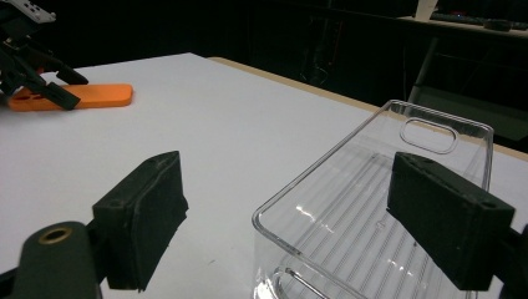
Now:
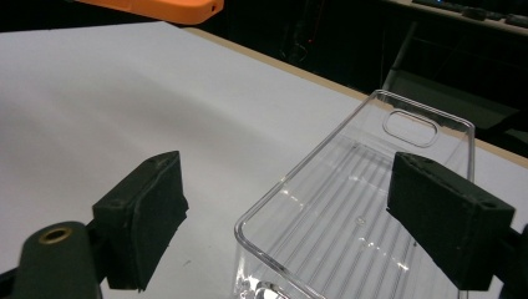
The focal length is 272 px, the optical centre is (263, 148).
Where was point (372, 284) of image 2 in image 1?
[393, 285]
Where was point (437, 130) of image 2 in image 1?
[456, 136]
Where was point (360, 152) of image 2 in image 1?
[379, 162]
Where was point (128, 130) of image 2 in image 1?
[160, 147]
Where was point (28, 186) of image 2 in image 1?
[75, 195]
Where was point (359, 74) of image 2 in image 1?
[381, 92]
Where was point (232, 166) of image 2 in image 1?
[253, 176]
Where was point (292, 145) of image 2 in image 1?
[310, 156]
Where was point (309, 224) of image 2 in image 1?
[328, 229]
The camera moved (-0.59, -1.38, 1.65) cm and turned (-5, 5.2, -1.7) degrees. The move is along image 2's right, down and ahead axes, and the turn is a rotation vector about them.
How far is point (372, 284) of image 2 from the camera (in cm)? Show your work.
In image 1: (393, 285)
Lens distortion: small
Without the rotation = (393, 285) rotated by (5, -5.2, 1.7) degrees = (356, 255)
Shift in y = 255 - 284 = -29 px
Pixels from centre = 255 - 148 = 107 px
Depth = (focal length · move down - pixels from centre · move ahead) / shift = (272 · (-1.38) - 107 · 1.65) / (-29) = (-375.36 - 176.55) / (-29) = -551.91 / (-29) = 19.0 cm
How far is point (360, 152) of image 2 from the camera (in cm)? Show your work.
In image 1: (379, 162)
Lens distortion: small
Without the rotation = (379, 162) rotated by (5, -5.2, 1.7) degrees = (351, 141)
Shift in y = 141 - 152 = -11 px
Pixels from centre = 141 - 148 = -7 px
Depth = (focal length · move down - pixels from centre · move ahead) / shift = (272 · (-1.38) - (-7) · 1.65) / (-11) = (-375.36 - (-11.55)) / (-11) = -363.81 / (-11) = 33.1 cm
